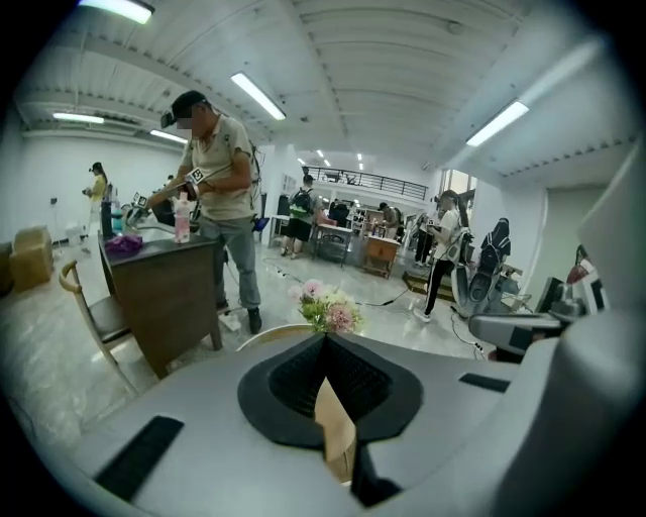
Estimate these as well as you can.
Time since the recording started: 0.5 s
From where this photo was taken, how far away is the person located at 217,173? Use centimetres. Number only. 75.1
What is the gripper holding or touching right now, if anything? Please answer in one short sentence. The gripper doesn't appear to be holding anything.
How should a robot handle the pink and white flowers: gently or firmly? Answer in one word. Gently
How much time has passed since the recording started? 0.5 seconds
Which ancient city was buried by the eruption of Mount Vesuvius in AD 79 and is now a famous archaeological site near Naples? Pompeii
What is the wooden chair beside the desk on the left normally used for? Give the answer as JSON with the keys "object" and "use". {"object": "chair", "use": "sitting"}
